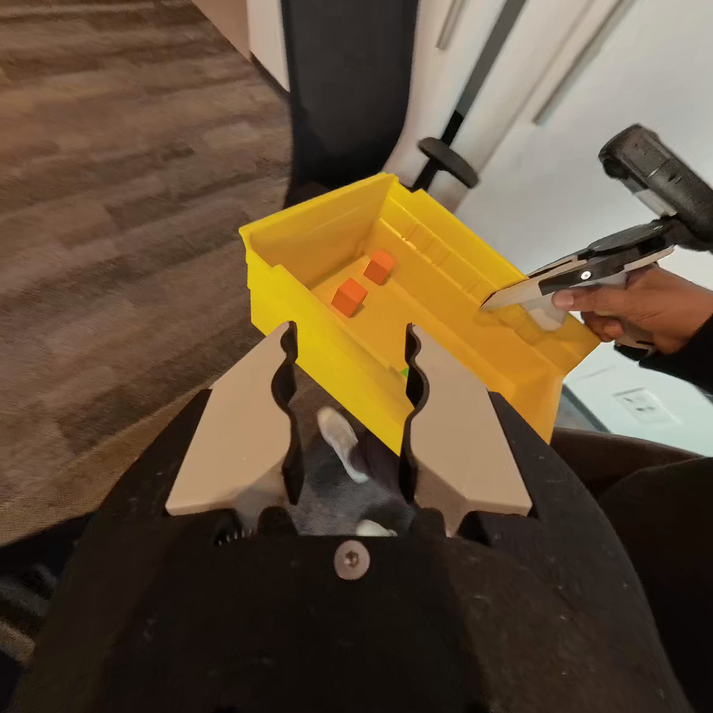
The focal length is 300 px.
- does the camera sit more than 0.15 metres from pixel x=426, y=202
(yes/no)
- yes
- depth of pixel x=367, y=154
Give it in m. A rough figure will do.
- 0.93 metres
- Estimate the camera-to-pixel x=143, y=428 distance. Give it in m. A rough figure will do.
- 1.01 metres
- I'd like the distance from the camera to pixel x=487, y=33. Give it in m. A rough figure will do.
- 0.88 metres
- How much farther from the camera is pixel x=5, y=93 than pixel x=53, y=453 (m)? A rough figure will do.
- 0.45 metres
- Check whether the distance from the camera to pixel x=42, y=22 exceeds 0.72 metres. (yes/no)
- yes
